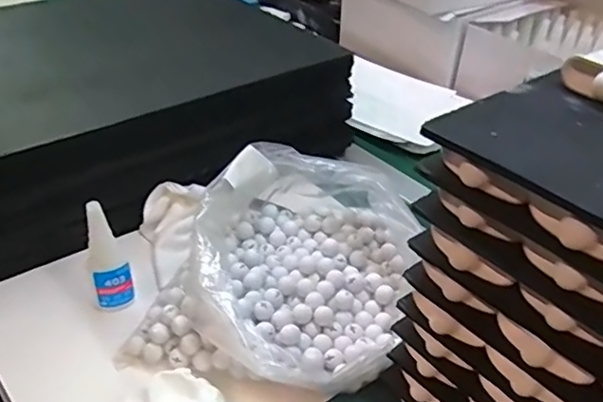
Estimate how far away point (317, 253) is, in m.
0.446
